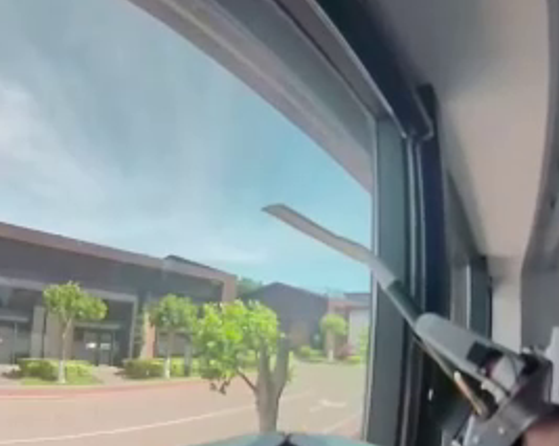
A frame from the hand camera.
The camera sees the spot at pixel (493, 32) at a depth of 17 in.
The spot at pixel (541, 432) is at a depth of 7 in.
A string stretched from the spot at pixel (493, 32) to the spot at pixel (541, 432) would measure 22 in.
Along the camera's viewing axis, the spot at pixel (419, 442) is 16 in out.
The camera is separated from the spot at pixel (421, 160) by 23 in.
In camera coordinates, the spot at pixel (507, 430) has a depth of 8 in.
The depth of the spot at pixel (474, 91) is 22 in.
